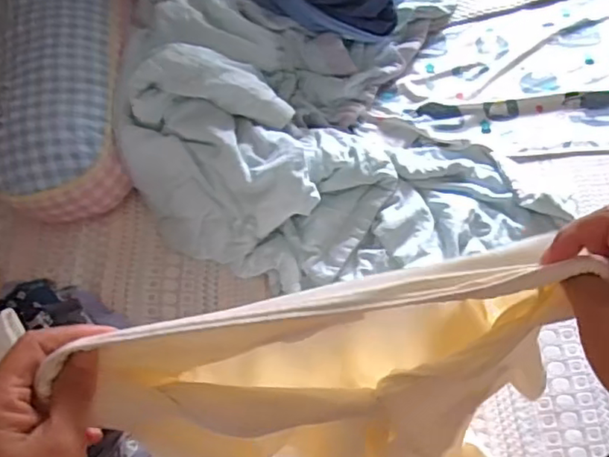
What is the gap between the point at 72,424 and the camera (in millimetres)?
303

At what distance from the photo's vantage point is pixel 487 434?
76.7 centimetres

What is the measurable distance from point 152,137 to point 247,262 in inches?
9.39

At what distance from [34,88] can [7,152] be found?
115mm

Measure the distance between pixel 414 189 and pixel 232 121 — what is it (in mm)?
306

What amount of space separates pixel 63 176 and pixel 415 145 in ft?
1.91

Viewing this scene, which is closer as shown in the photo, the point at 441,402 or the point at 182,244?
the point at 441,402

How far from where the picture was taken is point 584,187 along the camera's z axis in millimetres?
942

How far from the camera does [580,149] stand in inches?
39.09

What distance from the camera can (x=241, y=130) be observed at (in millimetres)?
953

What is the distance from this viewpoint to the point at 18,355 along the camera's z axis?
1.010ft

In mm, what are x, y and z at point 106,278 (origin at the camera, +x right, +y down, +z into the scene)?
(-312, 87, 992)

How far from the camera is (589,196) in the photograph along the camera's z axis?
931 millimetres

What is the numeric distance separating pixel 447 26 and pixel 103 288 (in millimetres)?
808

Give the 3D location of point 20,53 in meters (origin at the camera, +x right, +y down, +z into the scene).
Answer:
(-0.460, -0.281, 1.081)

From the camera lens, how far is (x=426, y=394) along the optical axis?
1.269ft

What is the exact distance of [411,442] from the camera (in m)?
0.48

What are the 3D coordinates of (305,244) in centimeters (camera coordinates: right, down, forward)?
(0.8, 3.0, 91.8)

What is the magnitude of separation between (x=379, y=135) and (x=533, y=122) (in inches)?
10.74
